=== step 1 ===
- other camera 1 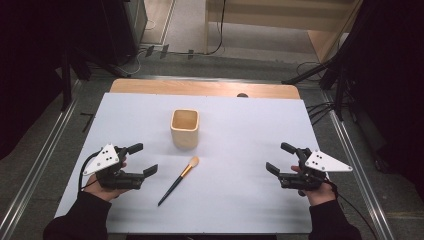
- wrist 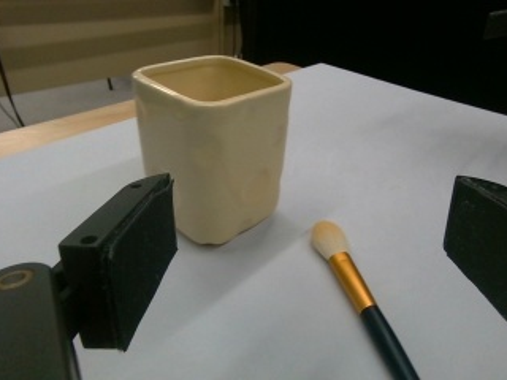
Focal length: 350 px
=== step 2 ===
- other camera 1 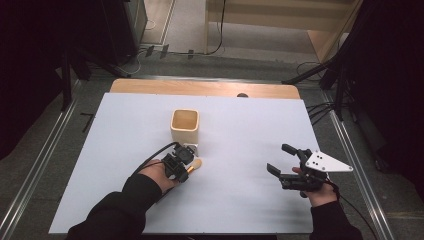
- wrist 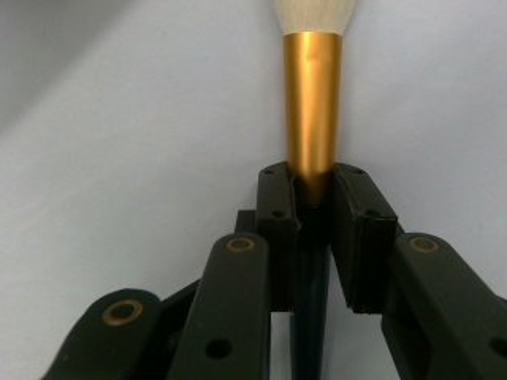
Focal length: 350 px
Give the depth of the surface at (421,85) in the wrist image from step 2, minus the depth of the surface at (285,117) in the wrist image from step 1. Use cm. -13.2 cm
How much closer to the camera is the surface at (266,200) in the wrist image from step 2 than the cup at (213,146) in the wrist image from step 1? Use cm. 11.7 cm
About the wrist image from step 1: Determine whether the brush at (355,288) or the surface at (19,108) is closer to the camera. the brush at (355,288)
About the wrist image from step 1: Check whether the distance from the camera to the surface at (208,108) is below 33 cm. yep
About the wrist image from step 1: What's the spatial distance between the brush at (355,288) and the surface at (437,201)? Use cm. roughly 15.8 cm
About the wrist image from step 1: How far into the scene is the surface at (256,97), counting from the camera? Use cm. roughly 20.1 cm
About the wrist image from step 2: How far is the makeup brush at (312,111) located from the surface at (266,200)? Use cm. roughly 2.5 cm
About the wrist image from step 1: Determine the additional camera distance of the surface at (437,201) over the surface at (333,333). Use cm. roughly 11.3 cm
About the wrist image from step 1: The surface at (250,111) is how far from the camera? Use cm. roughly 20.2 cm
